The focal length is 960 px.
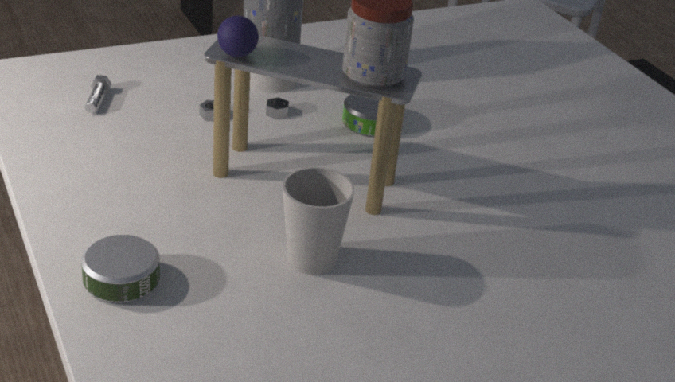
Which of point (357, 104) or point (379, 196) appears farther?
point (357, 104)

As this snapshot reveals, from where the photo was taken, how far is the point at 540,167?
1.360 metres

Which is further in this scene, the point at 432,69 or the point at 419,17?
the point at 419,17

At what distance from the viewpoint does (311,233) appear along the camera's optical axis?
107.8 cm

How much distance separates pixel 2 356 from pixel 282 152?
1.074 metres

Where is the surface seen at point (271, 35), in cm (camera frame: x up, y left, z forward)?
(22.9, 9.8, 141.5)

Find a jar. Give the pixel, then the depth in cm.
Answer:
(378, 41), 111.0 cm

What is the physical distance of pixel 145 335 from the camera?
1.015 meters

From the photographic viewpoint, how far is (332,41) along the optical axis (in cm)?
163.5

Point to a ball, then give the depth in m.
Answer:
(238, 36), 1.150 m

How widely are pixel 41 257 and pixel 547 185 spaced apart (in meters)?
0.672

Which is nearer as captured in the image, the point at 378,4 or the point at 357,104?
the point at 378,4

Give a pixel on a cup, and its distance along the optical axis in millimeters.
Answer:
(315, 224), 1068 millimeters

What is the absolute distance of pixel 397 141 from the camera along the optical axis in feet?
4.098

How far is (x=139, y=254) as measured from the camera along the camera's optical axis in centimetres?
107.0

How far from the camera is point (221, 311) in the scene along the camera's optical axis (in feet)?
3.464

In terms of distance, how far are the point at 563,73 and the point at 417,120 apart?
0.324m

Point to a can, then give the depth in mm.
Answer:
(120, 268), 1047 mm

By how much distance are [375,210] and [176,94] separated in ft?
1.309

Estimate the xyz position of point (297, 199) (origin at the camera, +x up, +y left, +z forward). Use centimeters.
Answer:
(-1.0, 4.7, 112.5)

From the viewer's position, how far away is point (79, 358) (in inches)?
38.56
